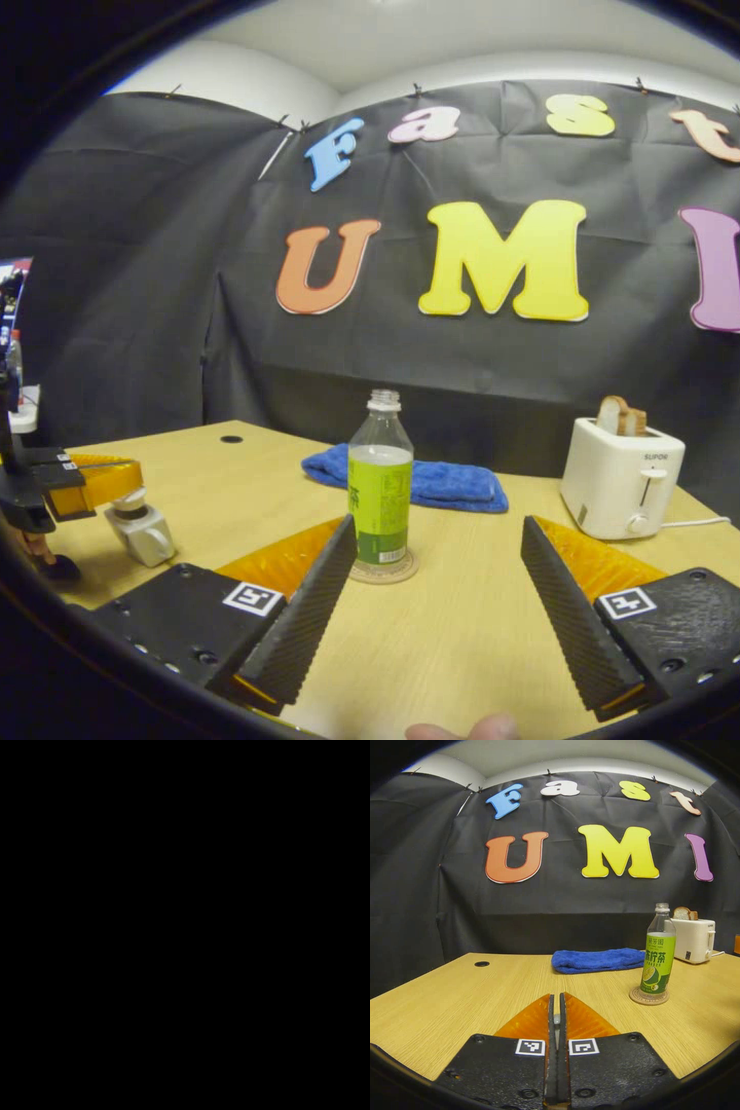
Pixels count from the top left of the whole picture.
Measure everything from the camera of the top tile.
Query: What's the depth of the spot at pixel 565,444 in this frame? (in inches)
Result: Approximately 20.8 inches.
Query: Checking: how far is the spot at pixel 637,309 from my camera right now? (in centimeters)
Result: Approximately 43.7 centimeters.
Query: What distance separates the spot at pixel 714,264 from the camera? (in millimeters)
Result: Approximately 310 millimeters.
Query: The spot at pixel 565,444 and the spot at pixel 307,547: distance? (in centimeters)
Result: Approximately 57.9 centimeters.
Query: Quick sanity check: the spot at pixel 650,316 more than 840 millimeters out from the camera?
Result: No.
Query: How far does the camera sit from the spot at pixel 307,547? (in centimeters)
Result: Approximately 11.2 centimeters.
